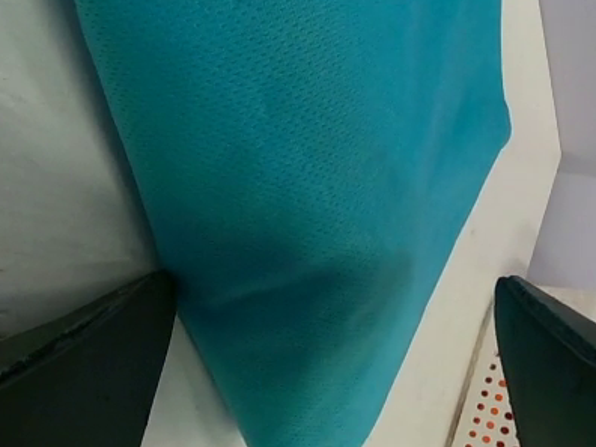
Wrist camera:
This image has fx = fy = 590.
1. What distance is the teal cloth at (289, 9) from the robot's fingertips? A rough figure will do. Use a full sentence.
From the end effector fingertips to the teal cloth it is 0.07 meters.
